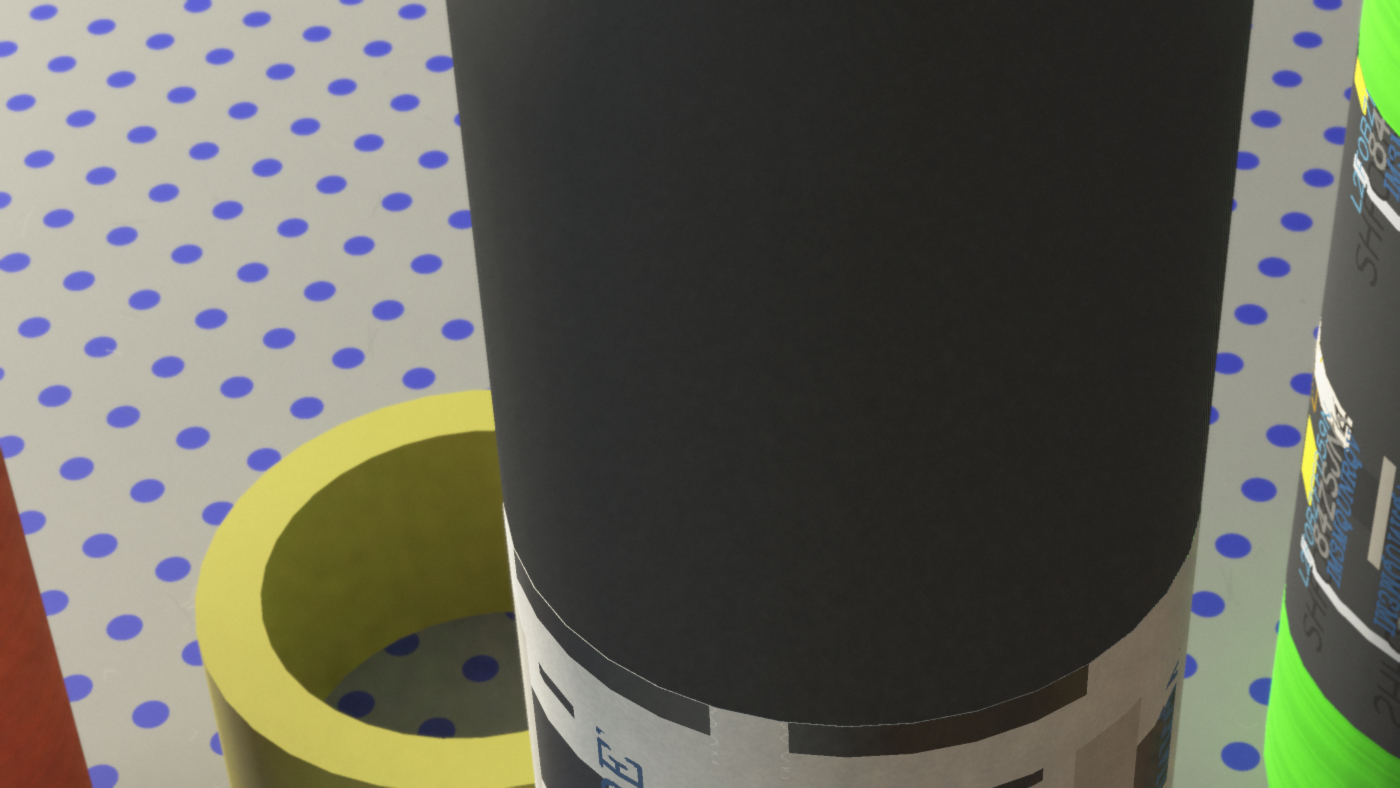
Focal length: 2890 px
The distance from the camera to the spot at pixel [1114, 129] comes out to 28.6 centimetres.
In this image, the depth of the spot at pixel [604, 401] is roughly 31.3 centimetres.
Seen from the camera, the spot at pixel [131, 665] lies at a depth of 55.8 centimetres.
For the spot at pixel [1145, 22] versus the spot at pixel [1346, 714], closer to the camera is the spot at pixel [1145, 22].
